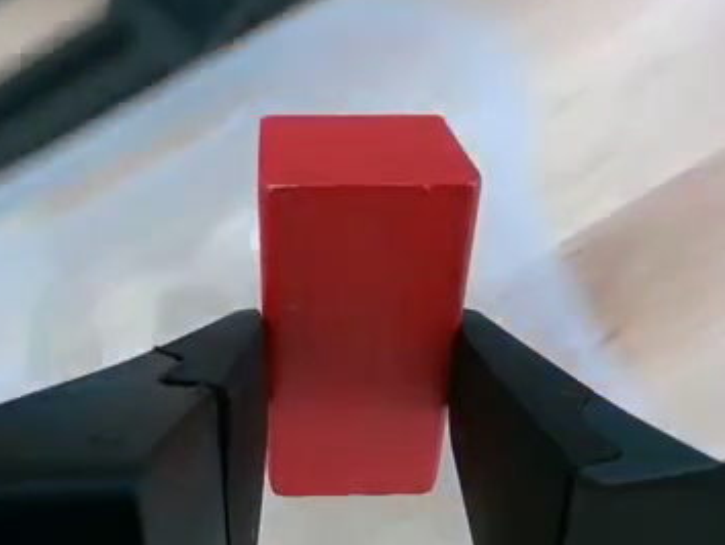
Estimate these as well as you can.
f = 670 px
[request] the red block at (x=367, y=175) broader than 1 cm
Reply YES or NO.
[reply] YES.
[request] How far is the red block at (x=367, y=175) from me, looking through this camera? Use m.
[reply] The red block at (x=367, y=175) is at a depth of 0.087 m.
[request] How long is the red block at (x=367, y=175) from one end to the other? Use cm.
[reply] From one end to the other, the red block at (x=367, y=175) is roughly 6.0 cm.
